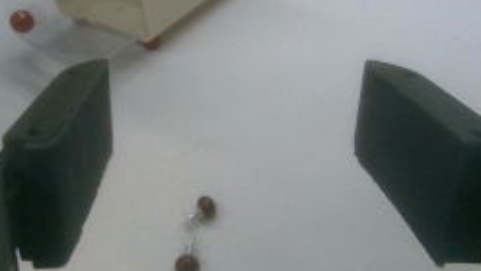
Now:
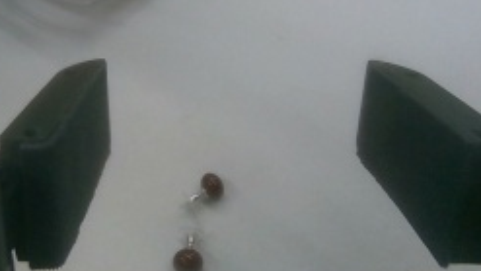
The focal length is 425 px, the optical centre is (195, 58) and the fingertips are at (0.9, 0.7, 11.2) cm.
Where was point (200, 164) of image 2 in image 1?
[196, 191]
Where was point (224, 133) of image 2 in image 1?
[217, 166]
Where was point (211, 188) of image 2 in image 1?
[206, 208]
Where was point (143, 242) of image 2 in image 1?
[147, 253]
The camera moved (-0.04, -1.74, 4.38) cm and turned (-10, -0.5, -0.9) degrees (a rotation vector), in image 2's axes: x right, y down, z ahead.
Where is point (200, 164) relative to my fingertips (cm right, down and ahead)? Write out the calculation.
In image 1: (196, 191)
Lens distortion: small
Without the rotation = (196, 191) rotated by (10, 0.5, 0.9) degrees = (198, 113)
Shift in y = 113 - 164 = -51 px
Pixels from centre = 113 - 58 = 55 px
Depth = (focal length * move down - pixels from centre * move ahead) / shift = (425 * (-1.74) - 55 * 4.38) / (-51) = (-739.5 - 240.9) / (-51) = -980.4 / (-51) = 19.2 cm
Right of the camera = (x - centre x) * depth / focal length = (200 - 195) * 19.2 / 425 = 0.2 cm
Down from the camera = (y - centre y) * depth / focal length = (164 - 58) * 19.2 / 425 = 4.8 cm
Offset = (right, down, depth) - fingertips = (0.2, 4.8, 19.2) - (0.9, 0.7, 11.2) = (-0.7, 4.1, 8.0) cm
Between the fingers? no
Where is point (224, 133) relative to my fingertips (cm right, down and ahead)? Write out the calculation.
In image 1: (217, 166)
Lens distortion: small
Without the rotation = (217, 166) rotated by (10, 0.5, 0.9) degrees = (219, 90)
Shift in y = 90 - 133 = -43 px
Pixels from centre = 90 - 58 = 32 px
Depth = (focal length * move down - pixels from centre * move ahead) / shift = (425 * (-1.74) - 32 * 4.38) / (-43) = (-739.5 - 140.16) / (-43) = -879.66 / (-43) = 20.5 cm
Right of the camera = (x - centre x) * depth / focal length = (224 - 195) * 20.5 / 425 = 1.4 cm
Down from the camera = (y - centre y) * depth / focal length = (133 - 58) * 20.5 / 425 = 3.6 cm
Offset = (right, down, depth) - fingertips = (1.4, 3.6, 20.5) - (0.9, 0.7, 11.2) = (0.5, 2.9, 9.3) cm
Between the fingers? no
